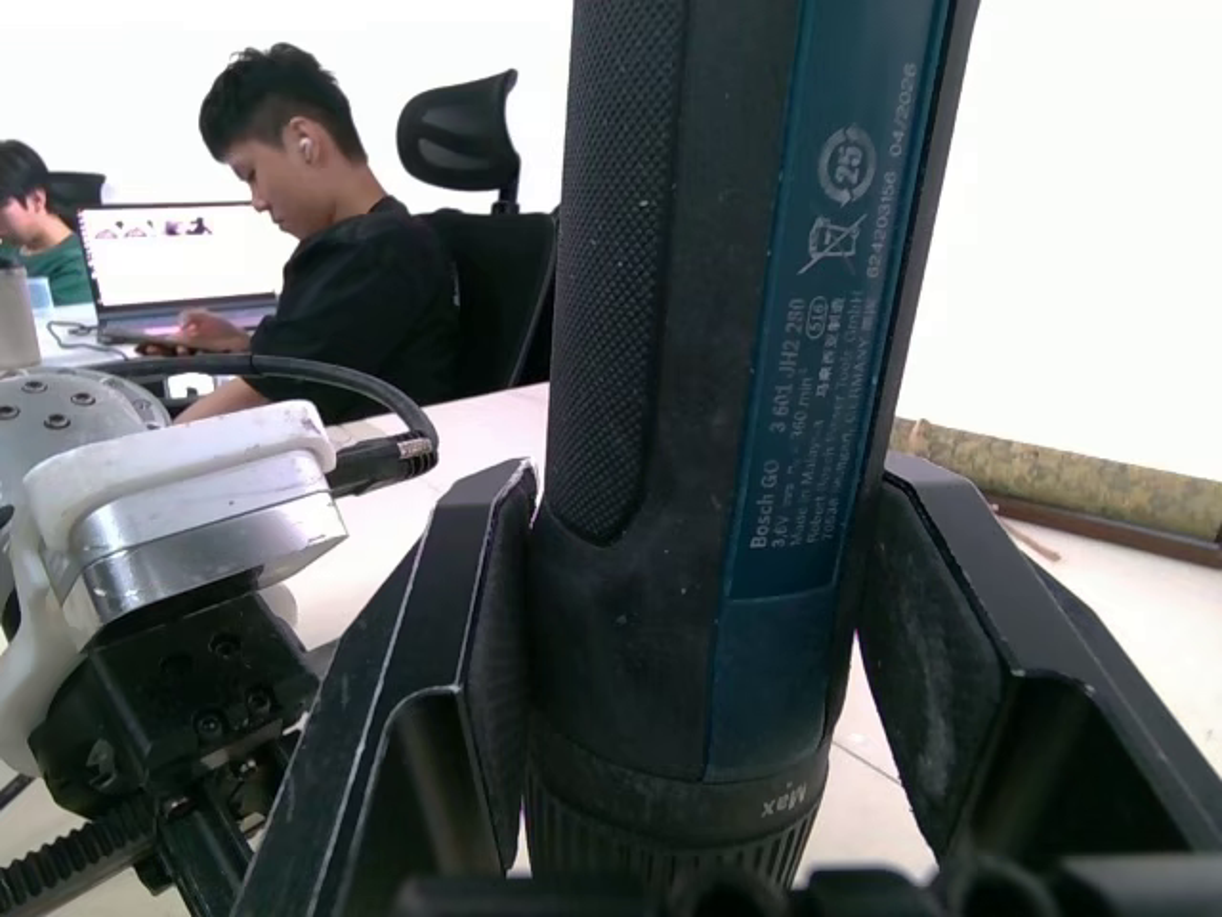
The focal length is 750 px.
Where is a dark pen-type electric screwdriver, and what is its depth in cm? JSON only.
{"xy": [749, 195], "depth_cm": 6.1}
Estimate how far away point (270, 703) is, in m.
0.14
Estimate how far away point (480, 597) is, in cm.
6.6
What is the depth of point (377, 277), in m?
0.91
